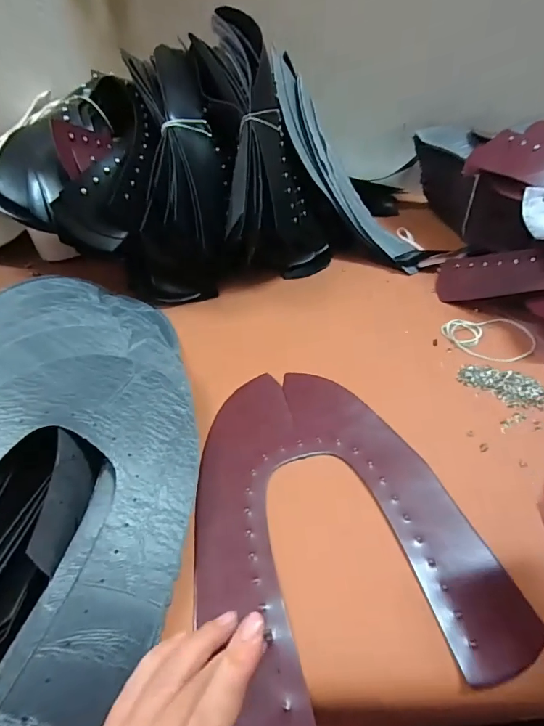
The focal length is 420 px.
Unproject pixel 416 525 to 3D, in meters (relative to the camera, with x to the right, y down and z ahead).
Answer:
(0.107, 0.120, 0.314)

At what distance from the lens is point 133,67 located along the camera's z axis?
46.6cm

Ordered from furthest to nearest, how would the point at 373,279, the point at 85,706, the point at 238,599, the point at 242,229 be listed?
the point at 373,279, the point at 242,229, the point at 238,599, the point at 85,706

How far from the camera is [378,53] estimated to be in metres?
0.571

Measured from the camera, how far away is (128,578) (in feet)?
0.859

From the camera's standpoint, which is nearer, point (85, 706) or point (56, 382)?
point (85, 706)

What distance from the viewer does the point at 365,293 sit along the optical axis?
1.713 ft

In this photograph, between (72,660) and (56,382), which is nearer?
(72,660)

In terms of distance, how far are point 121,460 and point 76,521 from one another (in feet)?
0.153

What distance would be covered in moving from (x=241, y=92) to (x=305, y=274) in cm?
21.1

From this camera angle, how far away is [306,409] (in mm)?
393

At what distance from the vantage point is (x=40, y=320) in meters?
0.369

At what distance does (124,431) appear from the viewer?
0.316 meters

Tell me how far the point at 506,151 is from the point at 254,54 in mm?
307

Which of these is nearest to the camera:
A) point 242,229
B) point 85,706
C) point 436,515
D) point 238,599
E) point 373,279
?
point 85,706

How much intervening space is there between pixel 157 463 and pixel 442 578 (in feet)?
0.700

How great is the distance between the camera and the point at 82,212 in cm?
41.5

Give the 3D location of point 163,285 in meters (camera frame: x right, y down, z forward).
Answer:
(-0.120, -0.086, 0.469)

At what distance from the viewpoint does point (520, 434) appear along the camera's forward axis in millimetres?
377

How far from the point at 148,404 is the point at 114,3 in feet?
1.800

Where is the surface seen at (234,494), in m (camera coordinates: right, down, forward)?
(-0.029, 0.101, 0.327)

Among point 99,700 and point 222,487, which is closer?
point 99,700

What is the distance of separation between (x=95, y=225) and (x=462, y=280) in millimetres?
424
